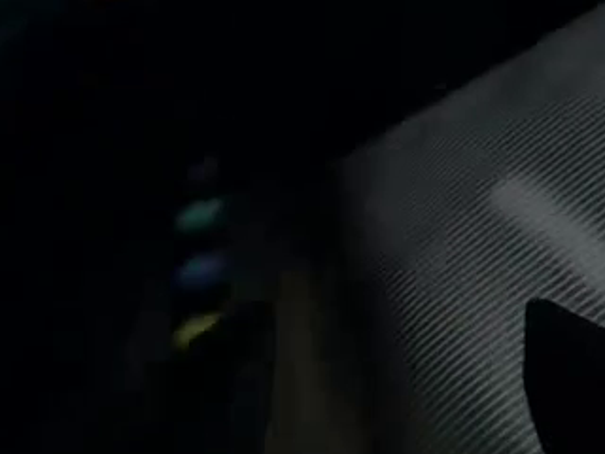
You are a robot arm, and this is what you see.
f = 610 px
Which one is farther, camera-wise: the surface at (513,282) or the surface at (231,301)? surface at (231,301)
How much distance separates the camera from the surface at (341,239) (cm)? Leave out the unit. 25.1
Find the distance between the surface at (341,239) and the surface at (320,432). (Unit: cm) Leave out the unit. 7.7
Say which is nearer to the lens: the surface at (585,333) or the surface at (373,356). surface at (585,333)
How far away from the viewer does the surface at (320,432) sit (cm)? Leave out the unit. 21.4
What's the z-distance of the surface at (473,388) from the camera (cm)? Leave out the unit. 19.8
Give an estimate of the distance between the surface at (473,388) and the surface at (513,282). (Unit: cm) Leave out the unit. 4.0
